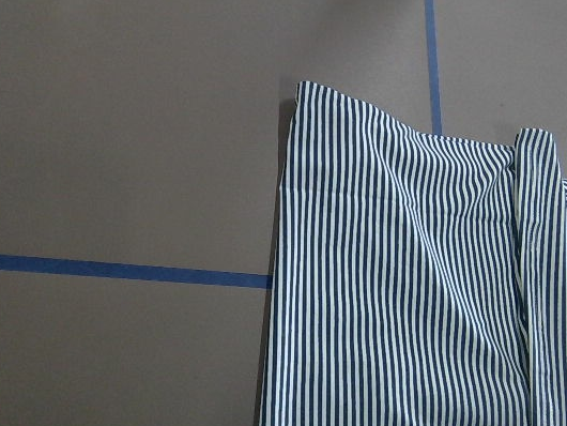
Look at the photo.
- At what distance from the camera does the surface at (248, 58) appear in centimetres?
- Somewhere near 41.4 centimetres.
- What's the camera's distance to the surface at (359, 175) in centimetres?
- It's about 40.5 centimetres away.
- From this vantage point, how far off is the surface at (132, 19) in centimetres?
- Depth: 39.4 centimetres.
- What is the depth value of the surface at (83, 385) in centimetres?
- The camera is 31.8 centimetres from the surface at (83, 385).
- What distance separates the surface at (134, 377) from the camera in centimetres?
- Roughly 32.7 centimetres.
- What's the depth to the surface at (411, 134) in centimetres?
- That's 43.4 centimetres.
